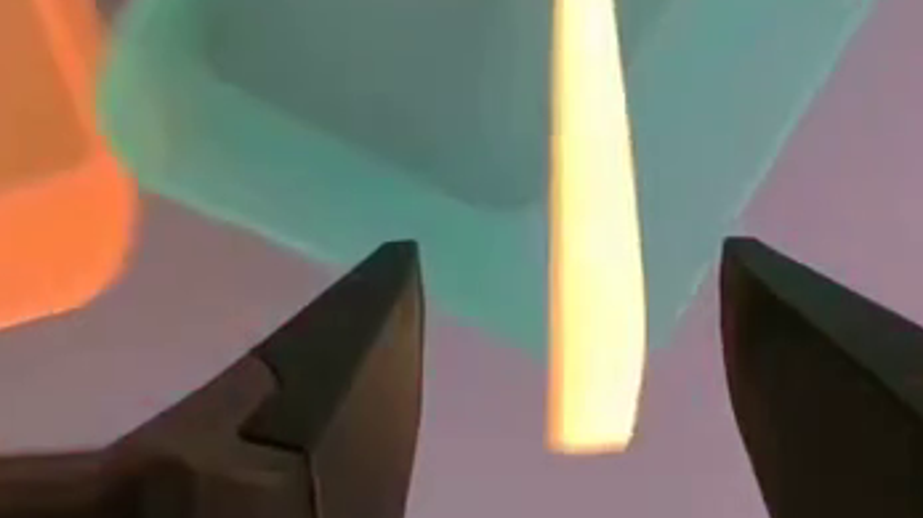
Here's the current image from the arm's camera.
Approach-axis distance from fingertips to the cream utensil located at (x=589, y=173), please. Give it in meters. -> The cream utensil located at (x=589, y=173) is 0.07m ahead.
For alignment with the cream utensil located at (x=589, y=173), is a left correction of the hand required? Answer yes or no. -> No.
